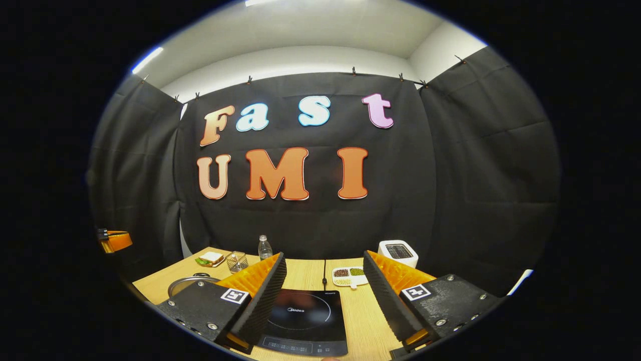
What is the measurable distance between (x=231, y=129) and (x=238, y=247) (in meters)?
0.859

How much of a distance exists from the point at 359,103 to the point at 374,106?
0.099 meters

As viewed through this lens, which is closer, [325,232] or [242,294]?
[242,294]

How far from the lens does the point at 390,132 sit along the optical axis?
85.7 cm

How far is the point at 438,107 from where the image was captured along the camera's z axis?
0.736 m

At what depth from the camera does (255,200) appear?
0.856 meters

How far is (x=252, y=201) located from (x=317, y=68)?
1.219m

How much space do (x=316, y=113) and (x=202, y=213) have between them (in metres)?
1.033

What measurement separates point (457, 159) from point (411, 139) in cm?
32.6

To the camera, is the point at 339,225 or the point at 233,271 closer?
the point at 233,271

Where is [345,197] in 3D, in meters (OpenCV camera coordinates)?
(0.124, 0.085, 0.851)

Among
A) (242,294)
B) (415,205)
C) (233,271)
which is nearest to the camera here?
(242,294)

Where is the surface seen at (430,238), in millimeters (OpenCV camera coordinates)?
(694, 399, 797)

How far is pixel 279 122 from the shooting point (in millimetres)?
874

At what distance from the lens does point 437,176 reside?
0.810m

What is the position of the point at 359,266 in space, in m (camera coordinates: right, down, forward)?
(0.178, 0.444, 0.655)

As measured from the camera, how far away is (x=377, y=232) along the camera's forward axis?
0.832 meters

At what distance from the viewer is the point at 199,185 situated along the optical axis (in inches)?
32.55

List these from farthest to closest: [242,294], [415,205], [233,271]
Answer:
[415,205] → [233,271] → [242,294]

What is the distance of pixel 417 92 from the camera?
875mm

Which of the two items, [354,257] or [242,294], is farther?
[354,257]

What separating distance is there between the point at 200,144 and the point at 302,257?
3.495 ft

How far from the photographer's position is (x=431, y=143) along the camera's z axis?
2.728 ft
